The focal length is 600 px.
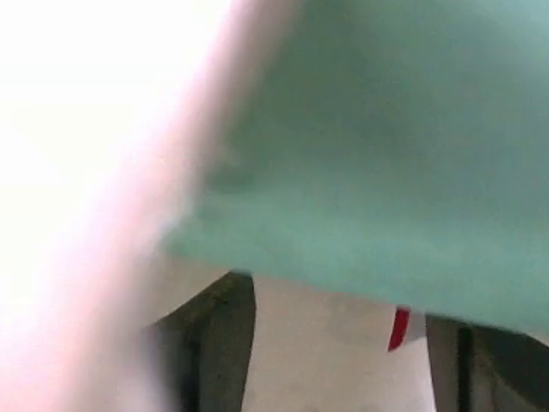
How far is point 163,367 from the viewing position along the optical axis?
9.4 cm

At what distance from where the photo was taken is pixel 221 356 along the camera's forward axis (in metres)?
0.12

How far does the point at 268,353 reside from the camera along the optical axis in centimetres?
25.2

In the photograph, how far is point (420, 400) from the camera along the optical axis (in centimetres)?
21.7

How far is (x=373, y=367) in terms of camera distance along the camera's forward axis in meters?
0.23

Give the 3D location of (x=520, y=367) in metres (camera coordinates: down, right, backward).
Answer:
(0.023, 0.035, -0.081)

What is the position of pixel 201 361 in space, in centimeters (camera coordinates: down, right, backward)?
(2.6, -1.2, -10.3)

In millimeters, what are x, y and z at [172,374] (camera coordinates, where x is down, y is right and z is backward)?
(25, -15, -92)

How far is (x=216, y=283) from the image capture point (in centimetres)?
13.8

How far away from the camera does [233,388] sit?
126 millimetres

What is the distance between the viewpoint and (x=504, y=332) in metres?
0.10

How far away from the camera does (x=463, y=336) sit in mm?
100
